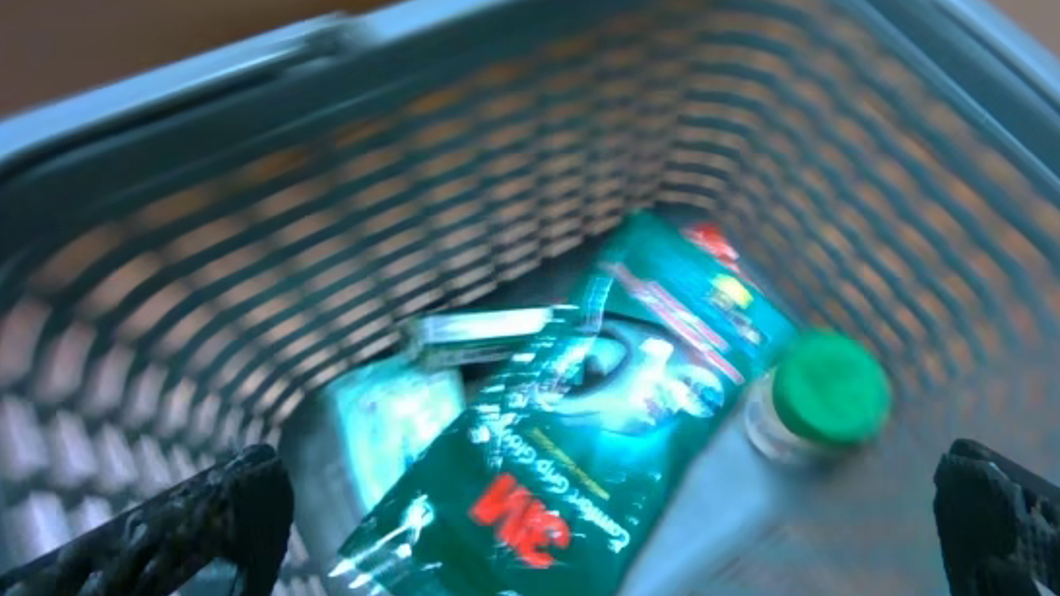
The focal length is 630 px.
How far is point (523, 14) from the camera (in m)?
0.27
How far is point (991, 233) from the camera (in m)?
0.33
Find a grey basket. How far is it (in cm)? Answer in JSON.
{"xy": [728, 66], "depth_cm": 37.5}
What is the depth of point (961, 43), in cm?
30.3
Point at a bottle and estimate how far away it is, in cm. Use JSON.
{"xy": [820, 400], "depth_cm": 37.9}
